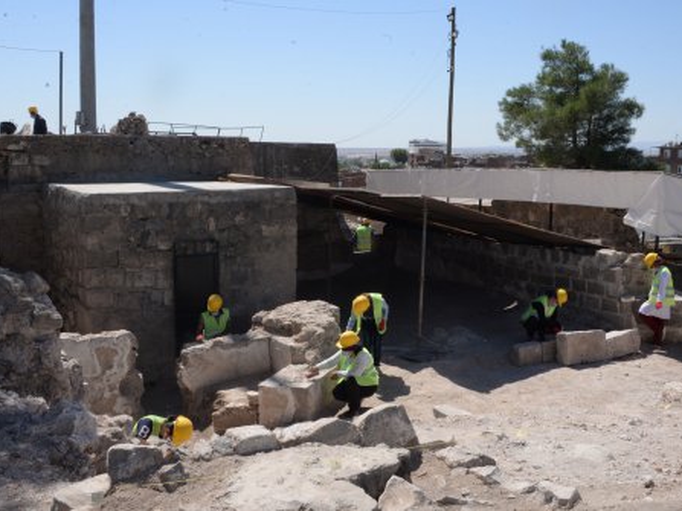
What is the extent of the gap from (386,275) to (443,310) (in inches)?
122

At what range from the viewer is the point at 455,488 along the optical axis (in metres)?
5.53

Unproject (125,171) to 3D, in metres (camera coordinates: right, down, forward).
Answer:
(-3.25, -1.27, 12.60)

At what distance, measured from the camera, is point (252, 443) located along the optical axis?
5412 millimetres

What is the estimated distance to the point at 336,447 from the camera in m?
5.49

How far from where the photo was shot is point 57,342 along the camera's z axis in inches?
244

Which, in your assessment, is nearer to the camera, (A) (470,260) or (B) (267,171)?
(A) (470,260)

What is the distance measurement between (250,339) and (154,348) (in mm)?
1741

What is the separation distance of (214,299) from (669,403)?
517 centimetres

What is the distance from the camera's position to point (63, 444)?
15.7ft

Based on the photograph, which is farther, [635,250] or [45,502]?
[635,250]

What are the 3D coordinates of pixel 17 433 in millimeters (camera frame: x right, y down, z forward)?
(-1847, 1021, 4800)

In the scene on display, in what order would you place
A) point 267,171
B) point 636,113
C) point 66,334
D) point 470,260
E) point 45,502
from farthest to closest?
point 636,113, point 267,171, point 470,260, point 66,334, point 45,502

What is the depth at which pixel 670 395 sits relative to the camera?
27.3 feet

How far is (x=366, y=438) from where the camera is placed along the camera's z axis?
20.5 feet

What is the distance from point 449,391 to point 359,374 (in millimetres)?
1652

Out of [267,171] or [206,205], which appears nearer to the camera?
[206,205]

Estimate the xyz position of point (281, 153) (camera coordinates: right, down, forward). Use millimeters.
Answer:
(-1200, -2070, 16724)

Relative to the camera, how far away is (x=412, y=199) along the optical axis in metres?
10.6

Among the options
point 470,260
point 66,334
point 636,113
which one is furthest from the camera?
point 636,113

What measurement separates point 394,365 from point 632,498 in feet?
15.9

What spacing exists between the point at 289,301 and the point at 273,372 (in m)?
2.13

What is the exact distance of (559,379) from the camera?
942 centimetres
